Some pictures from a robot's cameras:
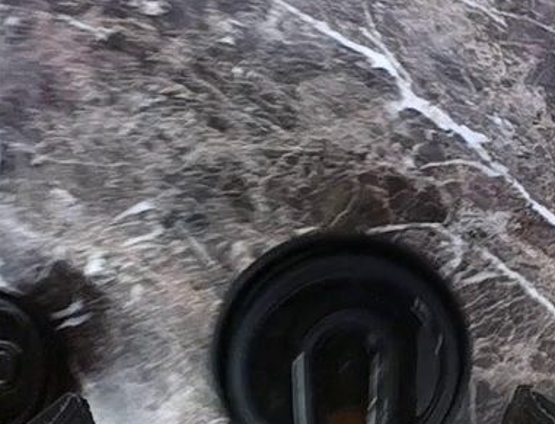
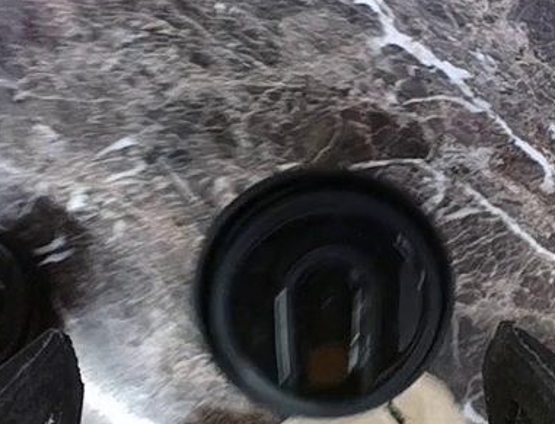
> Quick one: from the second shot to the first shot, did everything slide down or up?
Down
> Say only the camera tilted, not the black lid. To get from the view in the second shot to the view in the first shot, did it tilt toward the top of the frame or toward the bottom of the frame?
Toward the top of the frame
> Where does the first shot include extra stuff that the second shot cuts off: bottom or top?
Top
